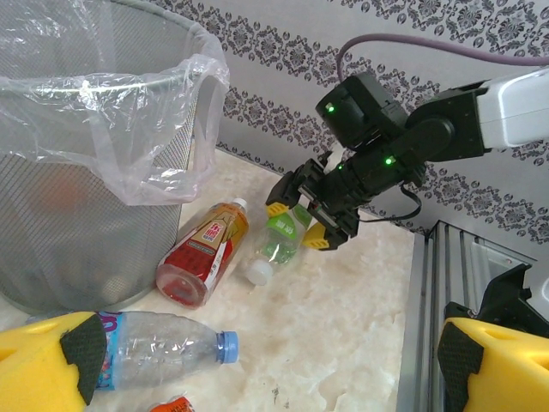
* **the red-labelled bottle width across (cm):** 6
* **lens-to-red-labelled bottle distance (cm):** 37
* **the bin distance to camera (cm):** 20
